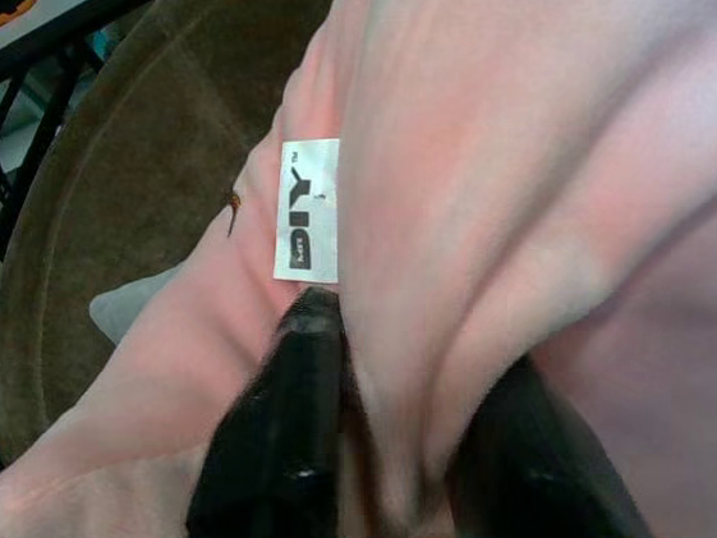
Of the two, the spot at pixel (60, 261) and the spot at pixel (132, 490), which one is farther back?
The spot at pixel (60, 261)
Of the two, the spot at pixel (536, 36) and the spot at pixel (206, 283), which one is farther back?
The spot at pixel (206, 283)
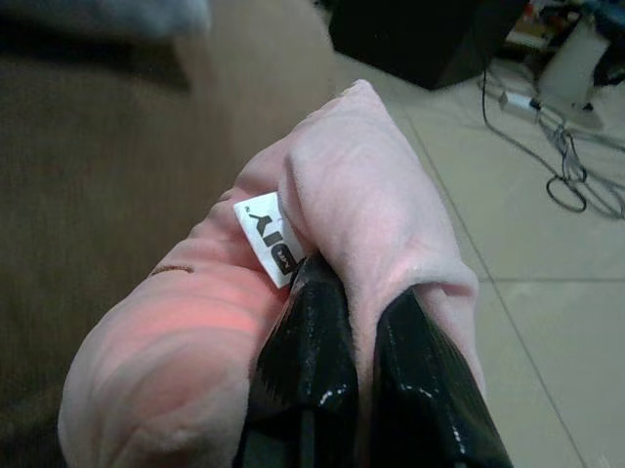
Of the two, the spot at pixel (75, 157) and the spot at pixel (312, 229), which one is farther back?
The spot at pixel (75, 157)
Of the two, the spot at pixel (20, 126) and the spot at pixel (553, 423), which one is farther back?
The spot at pixel (553, 423)
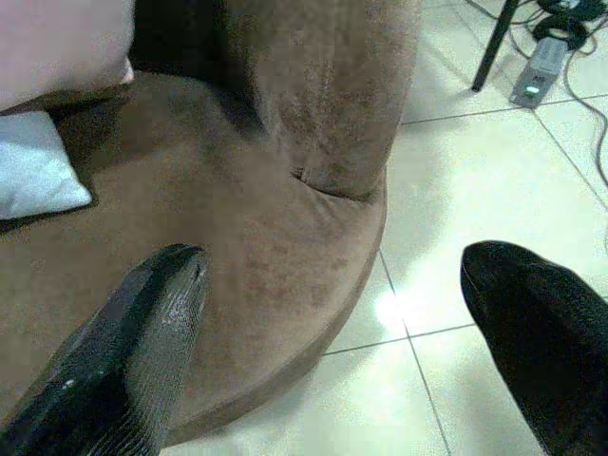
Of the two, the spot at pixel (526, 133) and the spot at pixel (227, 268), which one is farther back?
The spot at pixel (526, 133)
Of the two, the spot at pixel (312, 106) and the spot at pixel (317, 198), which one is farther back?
The spot at pixel (317, 198)
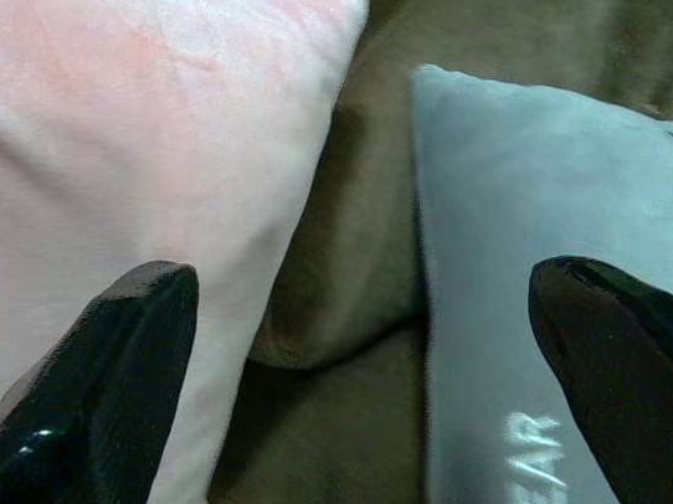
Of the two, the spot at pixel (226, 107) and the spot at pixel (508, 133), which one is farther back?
The spot at pixel (508, 133)
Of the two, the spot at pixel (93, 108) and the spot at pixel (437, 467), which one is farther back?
The spot at pixel (437, 467)
